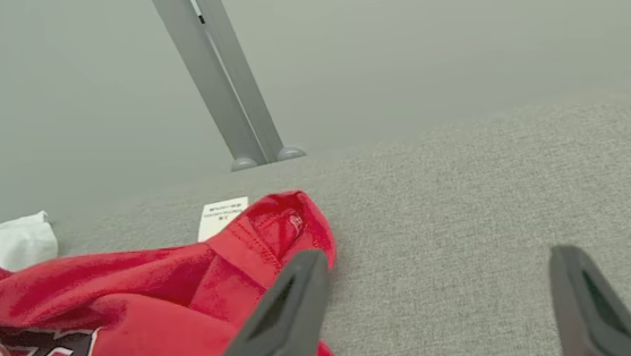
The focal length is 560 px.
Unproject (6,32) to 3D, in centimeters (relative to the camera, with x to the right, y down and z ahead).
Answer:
(-36.7, -17.4, 76.1)

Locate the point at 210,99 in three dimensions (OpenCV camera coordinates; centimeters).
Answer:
(-13.0, -10.0, 76.7)

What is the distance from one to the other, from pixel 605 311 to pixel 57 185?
88.6 centimetres

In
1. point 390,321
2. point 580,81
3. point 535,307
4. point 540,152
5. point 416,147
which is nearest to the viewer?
point 535,307

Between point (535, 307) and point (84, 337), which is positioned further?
point (84, 337)

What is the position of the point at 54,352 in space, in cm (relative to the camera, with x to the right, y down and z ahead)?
(-12.9, 8.8, 30.1)

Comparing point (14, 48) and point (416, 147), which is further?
point (14, 48)

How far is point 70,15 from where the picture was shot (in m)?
0.737

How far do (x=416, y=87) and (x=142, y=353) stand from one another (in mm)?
538

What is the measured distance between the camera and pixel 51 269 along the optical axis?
0.989ft

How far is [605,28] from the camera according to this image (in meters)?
0.630

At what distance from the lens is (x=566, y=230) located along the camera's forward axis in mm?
251

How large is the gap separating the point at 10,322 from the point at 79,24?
0.531m

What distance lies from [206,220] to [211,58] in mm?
405

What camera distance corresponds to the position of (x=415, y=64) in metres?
0.692

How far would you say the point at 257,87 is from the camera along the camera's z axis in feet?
2.446

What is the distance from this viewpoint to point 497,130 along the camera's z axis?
1.219 feet

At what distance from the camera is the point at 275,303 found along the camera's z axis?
9.5 centimetres

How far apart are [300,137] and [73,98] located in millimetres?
294

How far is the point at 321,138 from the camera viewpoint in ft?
2.521

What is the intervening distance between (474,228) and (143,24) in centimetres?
57.2

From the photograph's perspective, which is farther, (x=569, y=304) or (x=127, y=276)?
(x=127, y=276)

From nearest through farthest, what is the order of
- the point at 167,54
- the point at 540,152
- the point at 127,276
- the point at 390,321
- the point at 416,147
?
the point at 390,321 < the point at 127,276 < the point at 540,152 < the point at 416,147 < the point at 167,54
